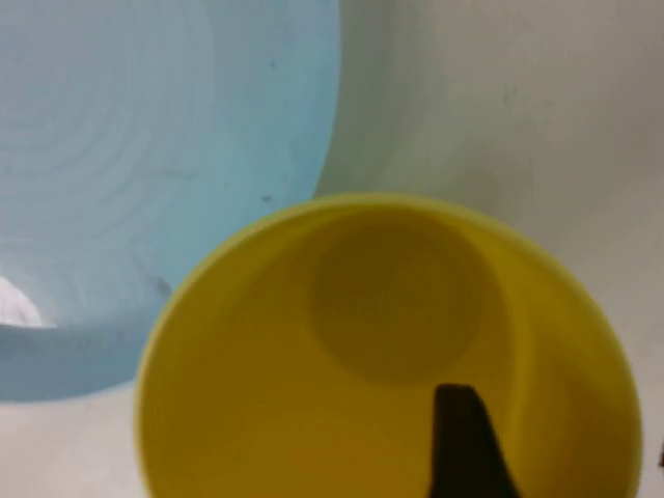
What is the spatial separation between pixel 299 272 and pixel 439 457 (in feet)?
0.258

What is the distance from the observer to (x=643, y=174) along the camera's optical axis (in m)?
0.155

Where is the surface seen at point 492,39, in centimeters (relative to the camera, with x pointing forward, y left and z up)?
(15.4, -4.1, 5.3)

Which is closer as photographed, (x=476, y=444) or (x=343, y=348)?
(x=476, y=444)

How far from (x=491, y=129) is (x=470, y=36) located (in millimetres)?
23

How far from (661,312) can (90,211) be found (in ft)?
0.504

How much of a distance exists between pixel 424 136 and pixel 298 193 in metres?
0.036

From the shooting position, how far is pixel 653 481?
172mm

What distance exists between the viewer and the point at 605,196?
15.8 cm

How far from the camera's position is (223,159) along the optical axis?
0.168 metres

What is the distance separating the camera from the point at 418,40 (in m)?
0.156

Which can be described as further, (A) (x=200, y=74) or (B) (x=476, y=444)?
(A) (x=200, y=74)

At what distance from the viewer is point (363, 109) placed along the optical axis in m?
0.161

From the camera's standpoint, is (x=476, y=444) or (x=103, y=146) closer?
(x=476, y=444)

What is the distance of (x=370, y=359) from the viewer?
17.0 cm

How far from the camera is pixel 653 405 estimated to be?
0.166m

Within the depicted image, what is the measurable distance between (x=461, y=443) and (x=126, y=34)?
133mm

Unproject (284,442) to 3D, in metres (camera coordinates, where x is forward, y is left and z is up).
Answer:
(0.141, 0.009, -0.042)

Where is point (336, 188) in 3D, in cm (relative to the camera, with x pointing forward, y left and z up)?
(16.5, -0.3, 1.8)

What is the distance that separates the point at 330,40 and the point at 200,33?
34 mm

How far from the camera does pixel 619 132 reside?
0.506ft
